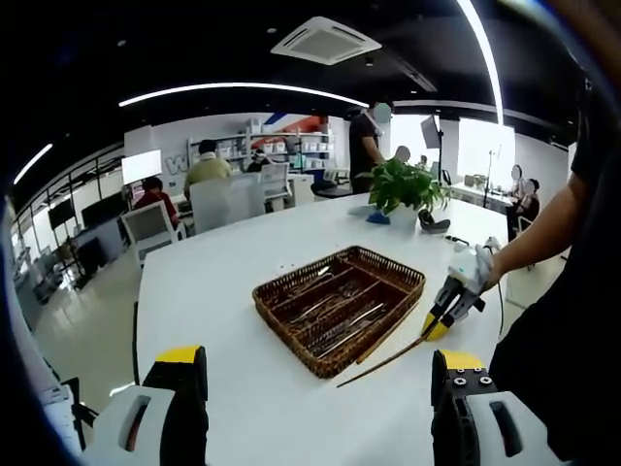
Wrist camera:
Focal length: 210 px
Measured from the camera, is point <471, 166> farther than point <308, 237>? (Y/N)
Y
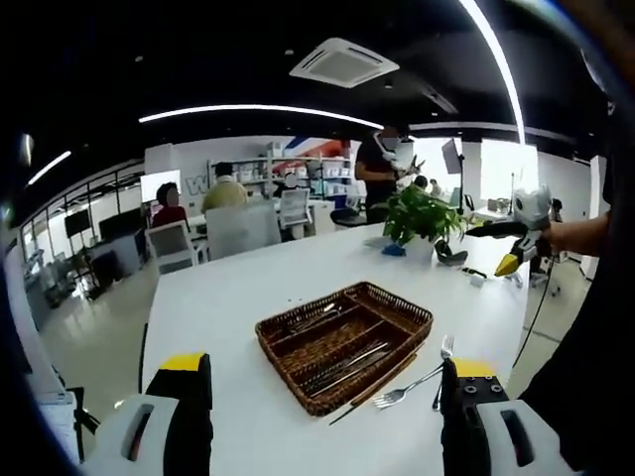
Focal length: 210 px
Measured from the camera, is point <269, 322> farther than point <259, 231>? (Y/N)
N
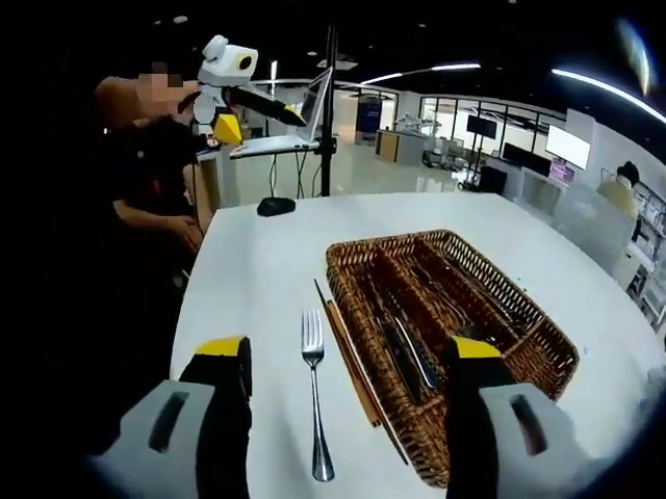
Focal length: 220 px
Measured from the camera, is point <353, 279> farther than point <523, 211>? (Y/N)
N
